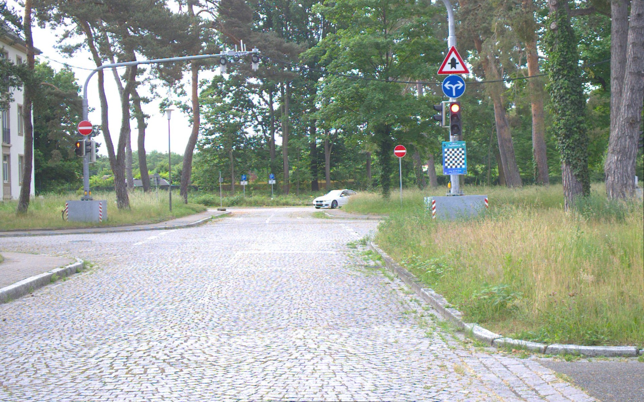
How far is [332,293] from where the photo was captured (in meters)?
16.3

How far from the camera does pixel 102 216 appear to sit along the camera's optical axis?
45867 mm

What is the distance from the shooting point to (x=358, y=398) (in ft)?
26.6

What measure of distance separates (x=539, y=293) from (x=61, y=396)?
6111 millimetres

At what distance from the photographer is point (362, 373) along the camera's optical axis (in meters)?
9.17

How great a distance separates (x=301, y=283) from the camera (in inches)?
693

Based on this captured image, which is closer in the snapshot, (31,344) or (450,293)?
(31,344)

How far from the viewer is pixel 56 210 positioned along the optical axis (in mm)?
54437

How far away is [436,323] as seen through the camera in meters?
13.2

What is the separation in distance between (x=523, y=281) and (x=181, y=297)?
4.95 meters

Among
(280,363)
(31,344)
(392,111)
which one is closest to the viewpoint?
(280,363)

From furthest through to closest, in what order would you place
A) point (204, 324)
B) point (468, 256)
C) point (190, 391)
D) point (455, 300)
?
point (468, 256) > point (455, 300) > point (204, 324) > point (190, 391)

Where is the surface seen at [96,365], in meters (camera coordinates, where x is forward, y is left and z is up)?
(9.81, 1.91, -1.44)

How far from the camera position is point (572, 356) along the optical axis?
34.0 feet

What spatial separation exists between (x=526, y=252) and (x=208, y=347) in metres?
4.90

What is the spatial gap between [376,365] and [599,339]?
2276 millimetres

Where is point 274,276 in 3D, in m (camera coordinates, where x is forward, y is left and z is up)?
(18.89, 0.74, -1.30)

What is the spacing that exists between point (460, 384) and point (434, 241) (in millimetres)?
12316

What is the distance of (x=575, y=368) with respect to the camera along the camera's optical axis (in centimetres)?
980

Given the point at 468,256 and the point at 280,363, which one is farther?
the point at 468,256

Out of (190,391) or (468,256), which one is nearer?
(190,391)

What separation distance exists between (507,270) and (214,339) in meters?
3.66

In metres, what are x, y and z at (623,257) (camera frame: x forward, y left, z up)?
(14.67, -3.88, -0.77)
